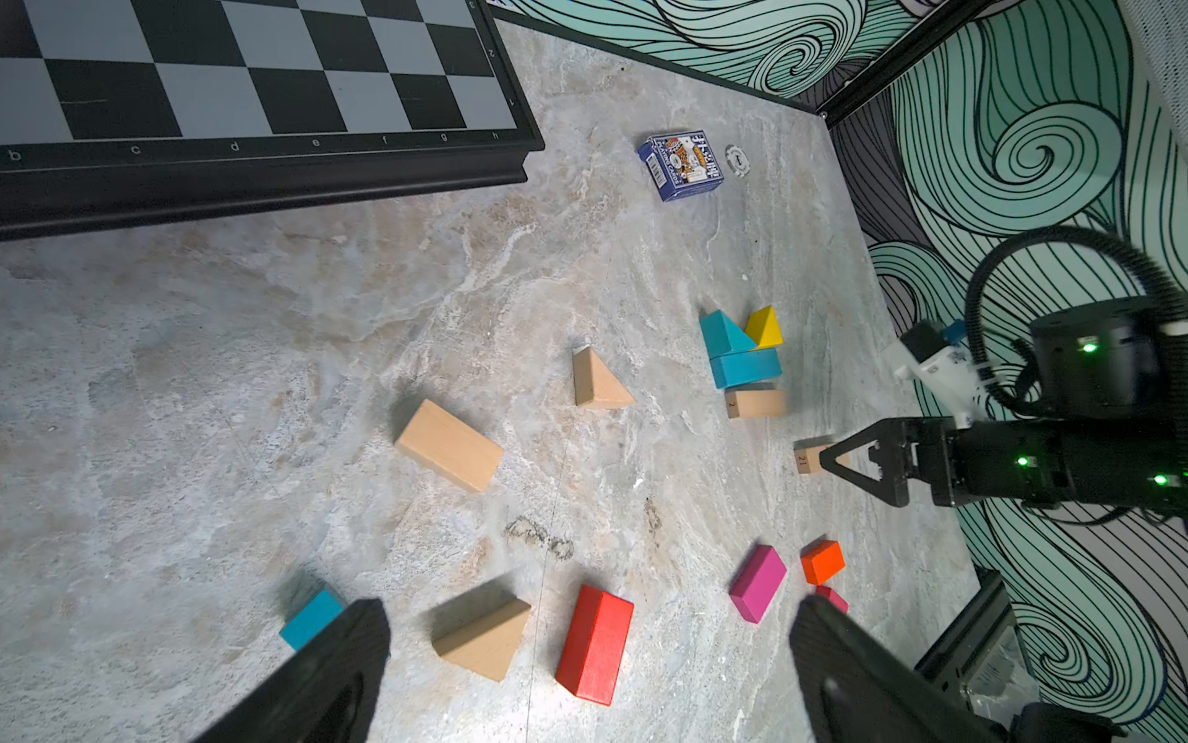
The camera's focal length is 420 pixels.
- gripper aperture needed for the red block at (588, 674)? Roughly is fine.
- 4 centimeters
